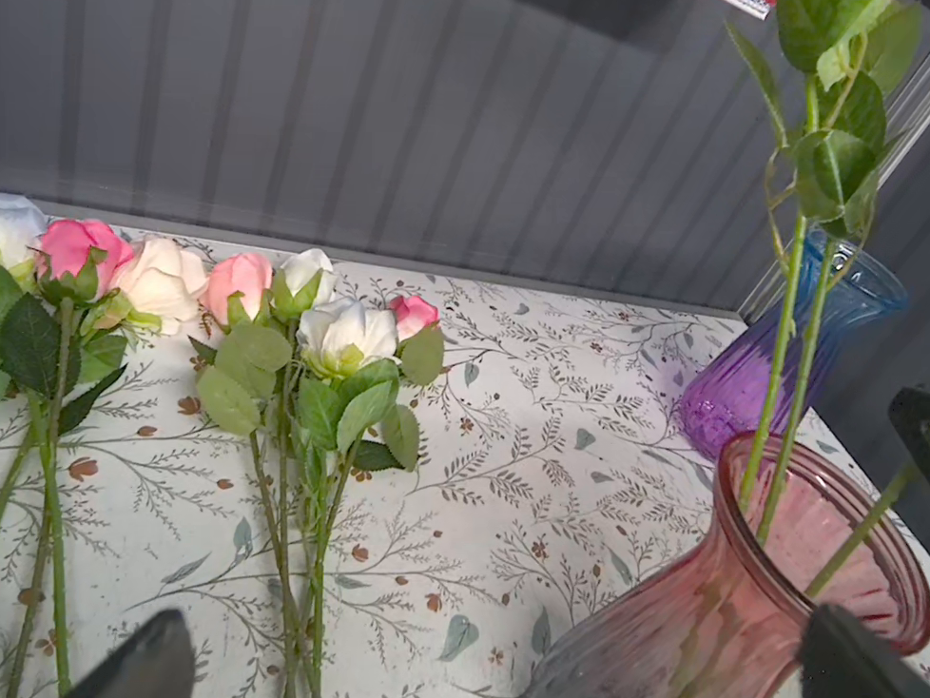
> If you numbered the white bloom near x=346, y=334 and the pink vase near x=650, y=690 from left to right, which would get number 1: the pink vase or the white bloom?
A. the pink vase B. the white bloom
B
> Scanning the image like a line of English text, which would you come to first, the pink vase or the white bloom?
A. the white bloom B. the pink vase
A
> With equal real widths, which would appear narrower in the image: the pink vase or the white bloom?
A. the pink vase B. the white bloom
B
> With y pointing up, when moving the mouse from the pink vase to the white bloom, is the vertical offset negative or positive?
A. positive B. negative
A
